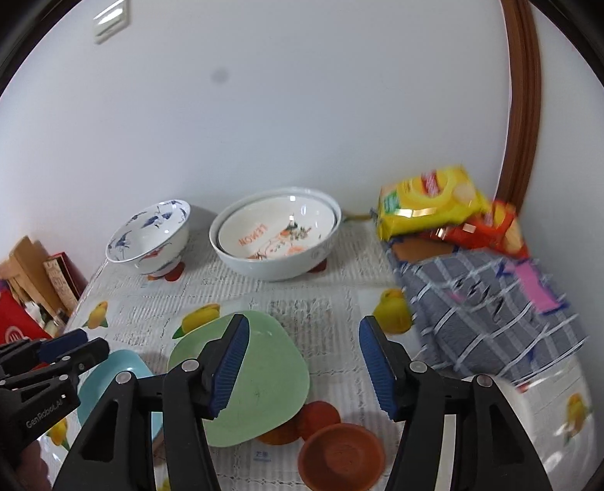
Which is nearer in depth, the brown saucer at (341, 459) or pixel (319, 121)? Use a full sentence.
Of the two, the brown saucer at (341, 459) and pixel (319, 121), the one nearest the camera is the brown saucer at (341, 459).
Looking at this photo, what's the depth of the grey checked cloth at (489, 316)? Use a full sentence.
The distance between the lens and the grey checked cloth at (489, 316) is 0.208 m.
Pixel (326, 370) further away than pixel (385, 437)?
Yep
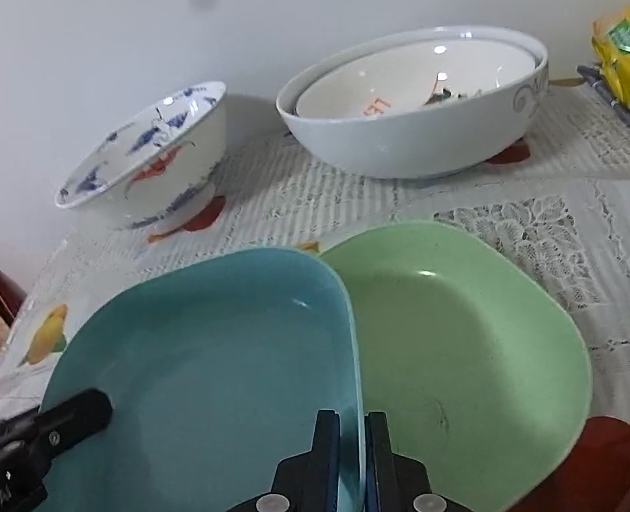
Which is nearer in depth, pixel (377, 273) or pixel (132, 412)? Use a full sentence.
Of the two, pixel (377, 273) and pixel (132, 412), the one nearest the camera is pixel (132, 412).
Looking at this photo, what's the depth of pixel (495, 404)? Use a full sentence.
The distance between the lens and pixel (495, 404) is 0.145 m.
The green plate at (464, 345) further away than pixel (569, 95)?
Nope
